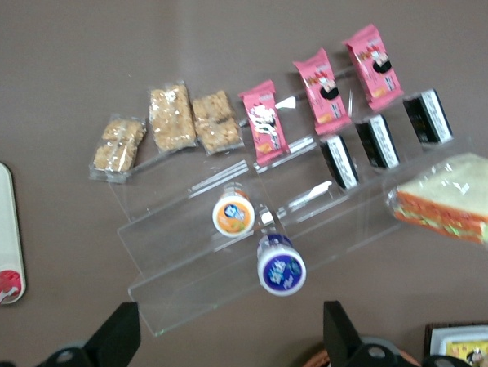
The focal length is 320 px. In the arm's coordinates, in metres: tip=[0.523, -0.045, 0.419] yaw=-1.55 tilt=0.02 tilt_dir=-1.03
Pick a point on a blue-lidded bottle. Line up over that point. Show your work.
Blue-lidded bottle: pixel (280, 266)
Going straight down, the gripper lands at: (243, 214)
Gap right in the image ≈ 0.041 m
Gap up in the image ≈ -0.050 m
Image right, in the arm's axes = (cos(yaw), sin(yaw)) = (cos(-1.55), sin(-1.55)) = (0.021, -1.000)
Image up, in the arm's axes = (-sin(yaw), cos(yaw)) = (1.000, 0.021)
Move = gap right × image right + gap up × image up = 0.041 × (0.021, -1.000) + (-0.050) × (1.000, 0.021) = (-0.049, -0.042) m
New position = tip + move = (0.523, -0.045) + (-0.049, -0.042) = (0.474, -0.087) m
Distance to move = √((-0.049)² + (-0.042)²) = 0.065 m
Lined up before the move (within 0.02 m)? 0.065 ≥ 0.02, so no
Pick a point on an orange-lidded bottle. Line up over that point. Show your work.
Orange-lidded bottle: pixel (232, 216)
Going straight down, the gripper lands at: (243, 214)
Gap right in the image ≈ -0.015 m
Gap up in the image ≈ -0.001 m
Image right, in the arm's axes = (cos(yaw), sin(yaw)) = (cos(-1.55), sin(-1.55)) = (0.021, -1.000)
Image up, in the arm's axes = (-sin(yaw), cos(yaw)) = (1.000, 0.021)
Move = gap right × image right + gap up × image up = -0.015 × (0.021, -1.000) + (-0.001) × (1.000, 0.021) = (-0.001, 0.015) m
New position = tip + move = (0.523, -0.045) + (-0.001, 0.015) = (0.522, -0.030) m
Distance to move = √((-0.001)² + 0.015²) = 0.015 m
Lined up before the move (within 0.02 m)? 0.015 < 0.02, so yes
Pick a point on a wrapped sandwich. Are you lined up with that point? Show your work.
Wrapped sandwich: pixel (447, 201)
Going straight down, the gripper lands at: (243, 214)
Gap right in the image ≈ 0.237 m
Gap up in the image ≈ 0.019 m
Image right, in the arm's axes = (cos(yaw), sin(yaw)) = (cos(-1.55), sin(-1.55)) = (0.021, -1.000)
Image up, in the arm's axes = (-sin(yaw), cos(yaw)) = (1.000, 0.021)
Move = gap right × image right + gap up × image up = 0.237 × (0.021, -1.000) + 0.019 × (1.000, 0.021) = (0.024, -0.237) m
New position = tip + move = (0.523, -0.045) + (0.024, -0.237) = (0.547, -0.282) m
Distance to move = √(0.024² + (-0.237)²) = 0.238 m
Lined up (within 0.02 m)? 0.238 ≥ 0.02, so no
